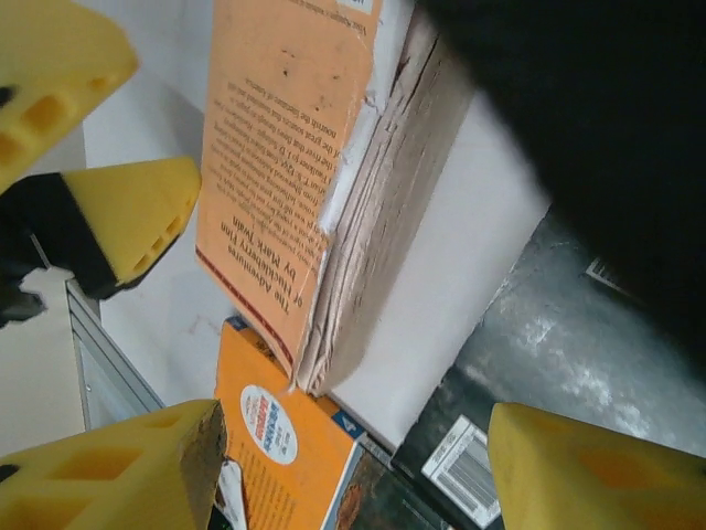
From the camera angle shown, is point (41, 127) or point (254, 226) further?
point (254, 226)

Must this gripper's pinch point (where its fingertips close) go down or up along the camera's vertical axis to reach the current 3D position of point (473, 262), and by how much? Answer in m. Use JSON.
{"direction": "up", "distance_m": 0.035}

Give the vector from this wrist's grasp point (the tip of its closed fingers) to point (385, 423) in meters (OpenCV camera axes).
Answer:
(0.014, 0.037, 0.098)

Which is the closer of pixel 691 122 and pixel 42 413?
pixel 691 122

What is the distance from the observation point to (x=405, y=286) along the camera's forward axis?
163 mm

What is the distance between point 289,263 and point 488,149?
80mm

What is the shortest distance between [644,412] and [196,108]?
222mm

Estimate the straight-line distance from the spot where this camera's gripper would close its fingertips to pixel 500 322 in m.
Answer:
0.059

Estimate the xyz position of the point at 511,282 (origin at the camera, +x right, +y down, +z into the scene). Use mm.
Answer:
(46, 5, 125)

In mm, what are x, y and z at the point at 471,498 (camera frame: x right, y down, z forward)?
(44, 85, 157)

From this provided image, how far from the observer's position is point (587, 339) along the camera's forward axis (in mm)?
113

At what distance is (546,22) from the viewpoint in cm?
10.3

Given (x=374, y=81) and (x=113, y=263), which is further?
(x=113, y=263)

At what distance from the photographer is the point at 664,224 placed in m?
0.095

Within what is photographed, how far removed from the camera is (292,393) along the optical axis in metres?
0.225

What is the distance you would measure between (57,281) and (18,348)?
0.089 meters

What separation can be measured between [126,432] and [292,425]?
16.9cm

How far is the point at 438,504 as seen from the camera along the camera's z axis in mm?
171

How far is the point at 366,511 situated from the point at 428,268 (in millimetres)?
134

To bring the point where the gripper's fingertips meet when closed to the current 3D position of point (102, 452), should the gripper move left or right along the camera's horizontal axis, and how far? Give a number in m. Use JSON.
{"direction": "left", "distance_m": 0.043}

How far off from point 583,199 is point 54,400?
0.639m

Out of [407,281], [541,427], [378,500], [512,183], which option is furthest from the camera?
[378,500]

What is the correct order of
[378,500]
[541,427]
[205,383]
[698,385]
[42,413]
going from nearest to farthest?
1. [541,427]
2. [698,385]
3. [378,500]
4. [205,383]
5. [42,413]

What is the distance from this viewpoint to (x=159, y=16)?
21.7 cm

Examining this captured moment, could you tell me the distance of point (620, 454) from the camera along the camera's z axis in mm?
71

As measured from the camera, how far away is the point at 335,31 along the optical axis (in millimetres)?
123

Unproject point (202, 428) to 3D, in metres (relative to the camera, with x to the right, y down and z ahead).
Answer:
(-0.028, 0.031, 0.082)
